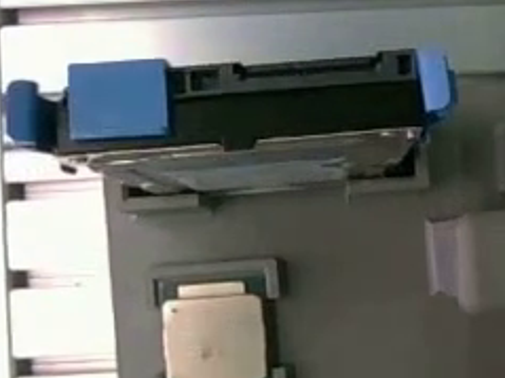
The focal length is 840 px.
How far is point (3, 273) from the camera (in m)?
0.375
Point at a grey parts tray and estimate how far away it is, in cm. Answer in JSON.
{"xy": [381, 338], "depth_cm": 37.1}
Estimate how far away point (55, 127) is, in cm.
22.5
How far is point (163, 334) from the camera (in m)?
0.369
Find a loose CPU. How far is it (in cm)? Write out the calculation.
Position in the image: (212, 343)
Edges: (163, 344), (266, 337)
Size in pixels = √((266 − 163)² + (344 − 337)²) = 103 px
Real size ≈ 4.4 cm
Distance = focal length × real size ÷ size in pixels = 840 × 4.4 ÷ 103 = 35.9 cm
